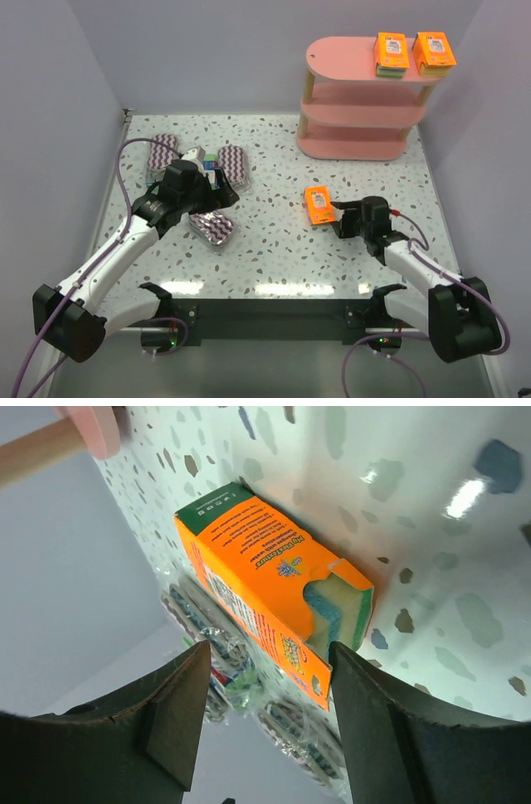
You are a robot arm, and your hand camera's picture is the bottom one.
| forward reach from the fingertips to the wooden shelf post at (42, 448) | 23.2 cm |
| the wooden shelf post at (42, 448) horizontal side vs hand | left |
